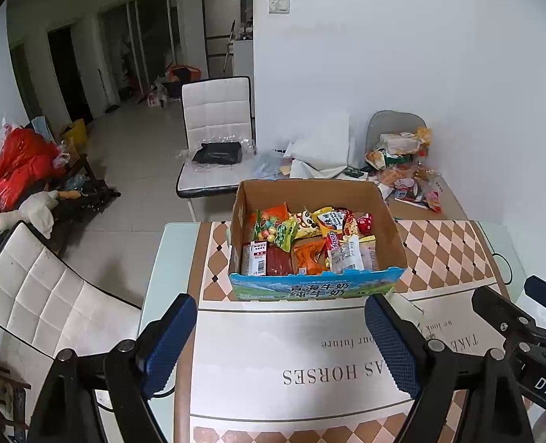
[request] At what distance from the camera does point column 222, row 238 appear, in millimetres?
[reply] 563 mm
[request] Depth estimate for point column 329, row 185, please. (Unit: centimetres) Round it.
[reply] 54 cm
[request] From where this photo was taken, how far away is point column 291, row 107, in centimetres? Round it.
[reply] 106 cm
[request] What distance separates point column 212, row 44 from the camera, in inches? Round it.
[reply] 105 in
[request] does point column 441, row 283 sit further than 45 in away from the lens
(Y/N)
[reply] N
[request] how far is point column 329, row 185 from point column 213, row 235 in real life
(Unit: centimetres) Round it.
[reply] 30 cm
